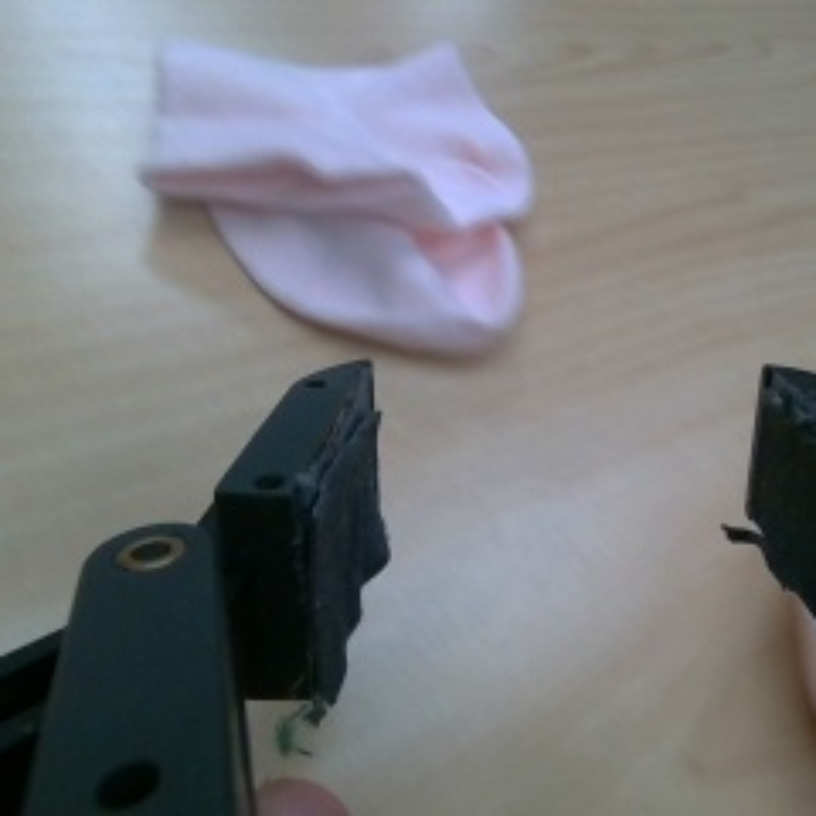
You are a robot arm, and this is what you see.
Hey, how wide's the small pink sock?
84 millimeters
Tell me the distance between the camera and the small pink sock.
159 millimeters
